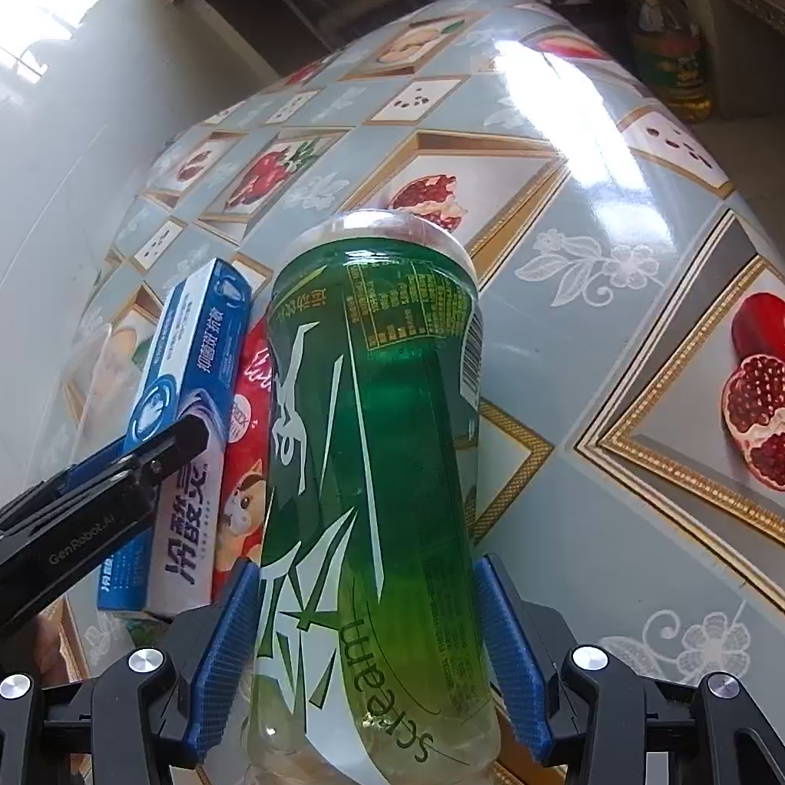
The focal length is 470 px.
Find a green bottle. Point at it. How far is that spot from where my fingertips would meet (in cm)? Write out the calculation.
Where the fingertips would meet: at (375, 583), depth ~ 12.9 cm
Green bottle: at (374, 736), depth ~ 8.6 cm
Forward = object depth - fingertip depth = 8.6 - 12.9 = -4.3 cm
Right of the fingertips ~ 0.0 cm
Down from the fingertips ~ 2.2 cm
Total distance = sqrt(forward**2 + right**2 + down**2) = sqrt((-4.3)**2 + 0.0**2 + 2.2**2) = 4.8 cm
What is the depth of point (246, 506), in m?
0.212
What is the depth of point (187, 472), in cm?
20.2
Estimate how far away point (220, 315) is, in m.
0.243
